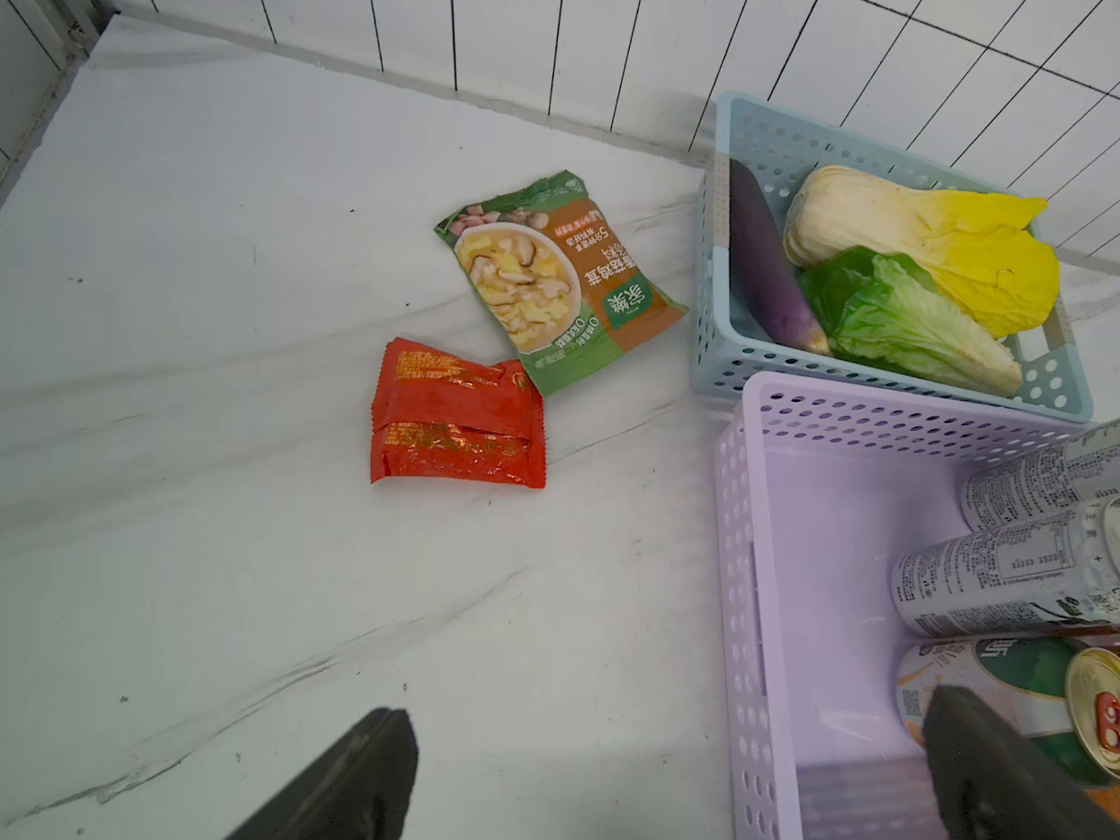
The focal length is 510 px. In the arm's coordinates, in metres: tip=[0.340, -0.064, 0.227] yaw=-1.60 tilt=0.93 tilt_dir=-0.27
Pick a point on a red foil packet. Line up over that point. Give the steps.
Red foil packet: pixel (455, 410)
Going straight down, the gripper lands at: (515, 694)
Error right in the picture ≈ -0.050 m
Error up in the picture ≈ 0.140 m
Picture right, in the arm's axes = (cos(yaw), sin(yaw)) = (cos(-1.60), sin(-1.60)) = (-0.029, -1.000)
Picture up, in the arm's axes = (-sin(yaw), cos(yaw)) = (1.000, -0.029)
Move = error right * picture right + error up * picture up = -0.050 * (-0.029, -1.000) + 0.140 * (1.000, -0.029) = (0.141, 0.046) m
Target = tip + move = (0.340, -0.064) + (0.141, 0.046) = (0.481, -0.018) m
Distance to move = sqrt(0.141^2 + 0.046^2) = 0.148 m
Lined up before moving (within 0.02 m)? 0.148 >= 0.02, so no
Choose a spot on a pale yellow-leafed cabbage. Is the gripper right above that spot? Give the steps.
Pale yellow-leafed cabbage: pixel (963, 233)
Going straight down, the gripper lands at: (515, 694)
Error right in the picture ≈ 0.294 m
Error up in the picture ≈ 0.295 m
Picture right, in the arm's axes = (cos(yaw), sin(yaw)) = (cos(-1.60), sin(-1.60)) = (-0.029, -1.000)
Picture up, in the arm's axes = (-sin(yaw), cos(yaw)) = (1.000, -0.029)
Move = error right * picture right + error up * picture up = 0.294 * (-0.029, -1.000) + 0.295 * (1.000, -0.029) = (0.286, -0.303) m
Target = tip + move = (0.340, -0.064) + (0.286, -0.303) = (0.626, -0.367) m
Distance to move = sqrt(0.286^2 + (-0.303)^2) = 0.417 m
Lined up (within 0.02 m)? 0.417 >= 0.02, so no
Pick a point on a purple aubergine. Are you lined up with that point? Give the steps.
Purple aubergine: pixel (764, 281)
Going straight down, the gripper lands at: (515, 694)
Error right in the picture ≈ 0.142 m
Error up in the picture ≈ 0.245 m
Picture right, in the arm's axes = (cos(yaw), sin(yaw)) = (cos(-1.60), sin(-1.60)) = (-0.029, -1.000)
Picture up, in the arm's axes = (-sin(yaw), cos(yaw)) = (1.000, -0.029)
Move = error right * picture right + error up * picture up = 0.142 * (-0.029, -1.000) + 0.245 * (1.000, -0.029) = (0.241, -0.149) m
Target = tip + move = (0.340, -0.064) + (0.241, -0.149) = (0.581, -0.213) m
Distance to move = sqrt(0.241^2 + (-0.149)^2) = 0.283 m
Lined up (within 0.02 m)? 0.283 >= 0.02, so no
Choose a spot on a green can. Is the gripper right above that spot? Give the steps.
Green can: pixel (1060, 687)
Going straight down, the gripper lands at: (515, 694)
Error right in the picture ≈ 0.238 m
Error up in the picture ≈ 0.003 m
Picture right, in the arm's axes = (cos(yaw), sin(yaw)) = (cos(-1.60), sin(-1.60)) = (-0.029, -1.000)
Picture up, in the arm's axes = (-sin(yaw), cos(yaw)) = (1.000, -0.029)
Move = error right * picture right + error up * picture up = 0.238 * (-0.029, -1.000) + 0.003 * (1.000, -0.029) = (-0.004, -0.238) m
Target = tip + move = (0.340, -0.064) + (-0.004, -0.238) = (0.336, -0.302) m
Distance to move = sqrt((-0.004)^2 + (-0.238)^2) = 0.238 m
Lined up (within 0.02 m)? 0.238 >= 0.02, so no
